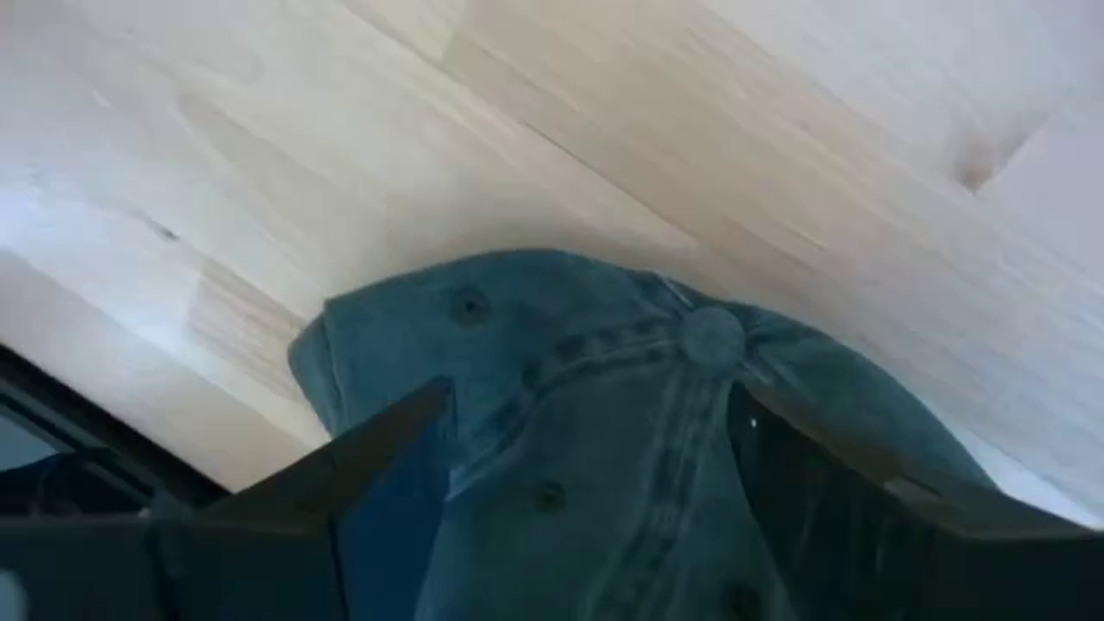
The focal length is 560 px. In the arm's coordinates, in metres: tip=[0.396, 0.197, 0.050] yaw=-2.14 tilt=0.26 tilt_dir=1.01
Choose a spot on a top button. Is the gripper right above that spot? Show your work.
Top button: pixel (711, 344)
Where the gripper would land: (629, 330)
Error right in the picture ≈ 0.020 m
Error up in the picture ≈ -0.002 m
Picture right, in the arm's axes = (cos(yaw), sin(yaw)) = (cos(-2.14), sin(-2.14)) = (-0.539, -0.842)
Picture up, in the arm's axes = (-sin(yaw), cos(yaw)) = (0.842, -0.539)
Move = error right × picture right + error up × picture up = 0.020 × (-0.539, -0.842) + (-0.002) × (0.842, -0.539) = (-0.012, -0.016) m
New position = tip + move = (0.396, 0.197) + (-0.012, -0.016) = (0.384, 0.181) m
Distance to move = √((-0.012)² + (-0.016)²) = 0.02000 m
Lined up (within 0.02 m)? 0.02000 ≥ 0.02, so no
